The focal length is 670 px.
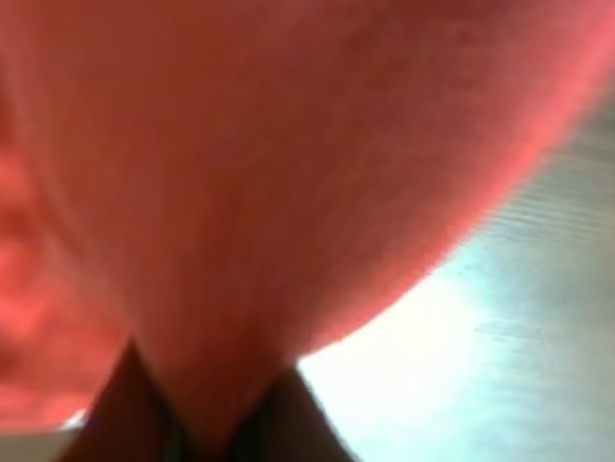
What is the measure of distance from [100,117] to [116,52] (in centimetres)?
1.8

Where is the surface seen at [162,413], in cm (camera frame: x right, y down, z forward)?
(-1.5, 1.9, 7.0)

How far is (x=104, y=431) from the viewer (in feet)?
0.215

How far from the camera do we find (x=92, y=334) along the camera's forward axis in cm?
20.7

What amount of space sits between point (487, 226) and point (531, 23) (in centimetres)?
7.2

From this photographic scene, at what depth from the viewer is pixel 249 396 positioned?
0.249 feet

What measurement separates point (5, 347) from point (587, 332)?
0.223 m

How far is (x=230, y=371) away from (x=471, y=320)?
0.671 feet

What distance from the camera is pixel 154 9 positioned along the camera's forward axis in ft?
0.540

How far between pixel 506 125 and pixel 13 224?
16.0cm

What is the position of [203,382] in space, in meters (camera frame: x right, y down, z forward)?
(-0.012, 0.017, 0.076)

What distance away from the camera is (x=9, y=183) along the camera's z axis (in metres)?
0.181

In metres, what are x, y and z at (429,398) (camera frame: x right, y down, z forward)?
(0.048, 0.067, 0.282)

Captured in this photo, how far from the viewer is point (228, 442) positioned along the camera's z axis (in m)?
0.071

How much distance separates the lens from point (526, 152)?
0.242 m

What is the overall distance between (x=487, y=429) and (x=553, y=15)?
17.0 centimetres

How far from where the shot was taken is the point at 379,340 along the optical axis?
26.3cm

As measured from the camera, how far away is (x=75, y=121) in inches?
6.75
